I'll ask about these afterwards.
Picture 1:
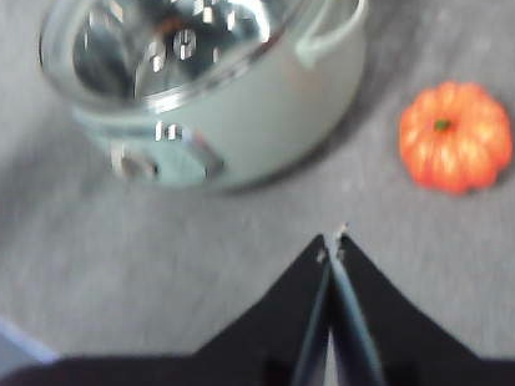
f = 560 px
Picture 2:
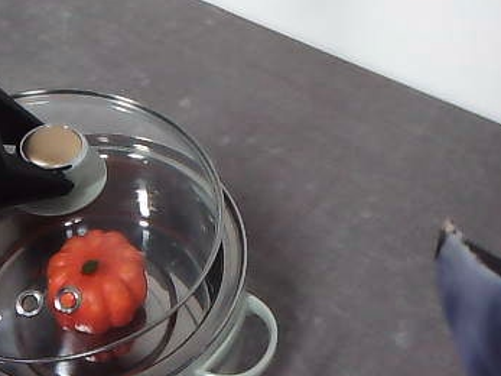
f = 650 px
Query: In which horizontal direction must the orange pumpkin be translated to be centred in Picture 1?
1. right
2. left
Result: 2
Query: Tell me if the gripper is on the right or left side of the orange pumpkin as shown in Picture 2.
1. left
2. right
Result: 2
